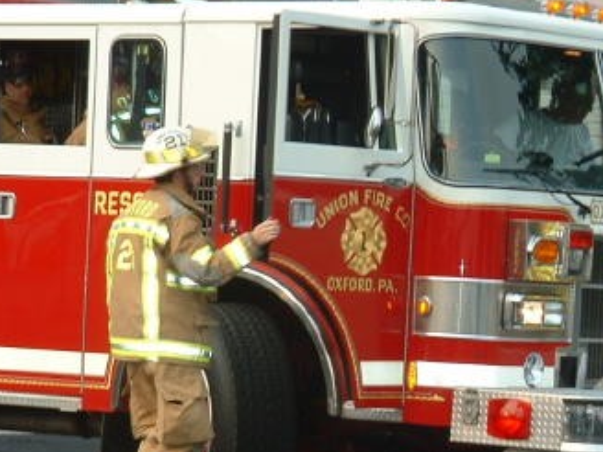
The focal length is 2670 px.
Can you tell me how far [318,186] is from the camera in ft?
38.7

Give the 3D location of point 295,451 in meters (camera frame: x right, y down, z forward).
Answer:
(-0.03, 1.03, 12.19)

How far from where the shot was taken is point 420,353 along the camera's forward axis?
11.9 metres

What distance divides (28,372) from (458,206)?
90.8 inches

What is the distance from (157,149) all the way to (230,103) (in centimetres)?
60

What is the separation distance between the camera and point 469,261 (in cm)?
1176

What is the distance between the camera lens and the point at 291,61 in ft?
39.0

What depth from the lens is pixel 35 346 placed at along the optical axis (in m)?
12.6

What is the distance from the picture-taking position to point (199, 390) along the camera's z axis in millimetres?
11442

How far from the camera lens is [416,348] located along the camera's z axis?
11921 millimetres

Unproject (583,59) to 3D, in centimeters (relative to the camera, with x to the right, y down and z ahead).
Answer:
(132, -78, 1252)

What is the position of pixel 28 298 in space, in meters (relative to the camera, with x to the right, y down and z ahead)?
(-1.30, 0.35, 12.66)

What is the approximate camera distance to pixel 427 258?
11890 mm

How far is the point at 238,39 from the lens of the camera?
12.0m

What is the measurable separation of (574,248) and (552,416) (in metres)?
0.88

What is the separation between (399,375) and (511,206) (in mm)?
910

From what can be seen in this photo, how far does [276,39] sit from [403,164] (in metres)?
0.91

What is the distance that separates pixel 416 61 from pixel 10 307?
2.35 metres
